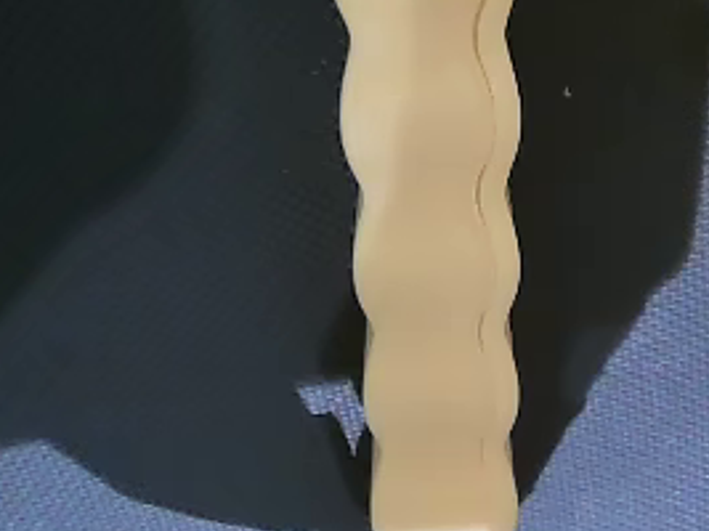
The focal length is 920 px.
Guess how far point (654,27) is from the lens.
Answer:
Point (654,27) lies at roughly 7 cm from the camera.
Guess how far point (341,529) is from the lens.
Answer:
Point (341,529) lies at roughly 9 cm from the camera.
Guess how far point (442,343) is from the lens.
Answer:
Point (442,343) lies at roughly 7 cm from the camera.
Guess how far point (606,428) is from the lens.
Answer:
Point (606,428) lies at roughly 8 cm from the camera.
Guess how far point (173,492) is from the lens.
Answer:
Point (173,492) lies at roughly 8 cm from the camera.
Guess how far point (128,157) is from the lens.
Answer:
Point (128,157) lies at roughly 7 cm from the camera.
